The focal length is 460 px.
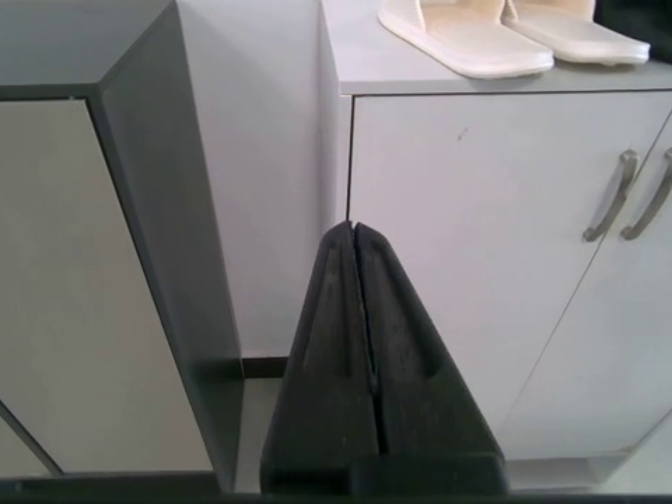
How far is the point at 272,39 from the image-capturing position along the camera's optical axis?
22.75 inches

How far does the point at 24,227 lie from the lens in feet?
1.343

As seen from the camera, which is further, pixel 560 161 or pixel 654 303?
pixel 654 303

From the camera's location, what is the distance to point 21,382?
0.548 meters

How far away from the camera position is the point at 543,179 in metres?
0.418

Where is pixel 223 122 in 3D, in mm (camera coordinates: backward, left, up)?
(-641, 160, 182)

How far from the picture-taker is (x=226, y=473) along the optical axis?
0.762 meters

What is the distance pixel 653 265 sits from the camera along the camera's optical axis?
49.8cm

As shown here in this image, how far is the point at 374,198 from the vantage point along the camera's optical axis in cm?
41.7

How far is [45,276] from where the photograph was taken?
447 millimetres

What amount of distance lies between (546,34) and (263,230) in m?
0.499

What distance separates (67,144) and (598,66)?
432 millimetres

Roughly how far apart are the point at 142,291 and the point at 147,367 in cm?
12.8

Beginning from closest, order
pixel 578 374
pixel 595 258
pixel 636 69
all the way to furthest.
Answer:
1. pixel 636 69
2. pixel 595 258
3. pixel 578 374

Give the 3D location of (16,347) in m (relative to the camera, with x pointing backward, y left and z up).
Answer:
(-0.507, 0.369, -0.110)

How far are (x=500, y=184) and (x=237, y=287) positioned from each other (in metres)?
0.552

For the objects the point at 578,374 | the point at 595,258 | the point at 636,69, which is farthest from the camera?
the point at 578,374

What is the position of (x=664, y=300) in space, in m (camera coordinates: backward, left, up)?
(-0.537, -0.375, -0.055)

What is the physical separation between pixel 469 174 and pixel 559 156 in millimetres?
76

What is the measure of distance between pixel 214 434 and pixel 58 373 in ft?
0.825

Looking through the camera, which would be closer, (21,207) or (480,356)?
(21,207)

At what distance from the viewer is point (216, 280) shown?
2.401 feet
